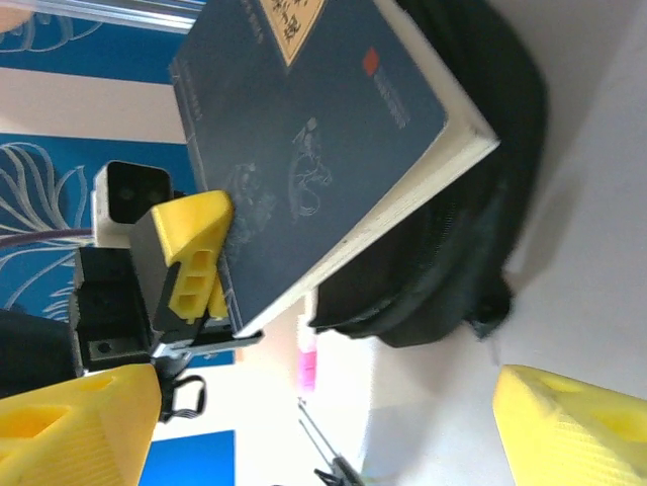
Determine the distance from the book near (303, 142) to the bag near (475, 203). Write numbers in words. -> twelve centimetres
depth of the spot at (345, 246)
Write numbers in words. -> thirteen centimetres
Which is at a greater distance from the camera, the book near (303, 142) or the bag near (475, 203)? -> the bag
How much distance separates the camera from the spot at (445, 92)? Write numbers in words. -> ten centimetres
For this image, determine the depth of the spot at (69, 287). Write numbers in words. -> sixty-five centimetres
From the camera's viewpoint, is the spot at (634, 220) closer in than the spot at (554, 50)? Write 1 for yes and 0 for no. -> 1
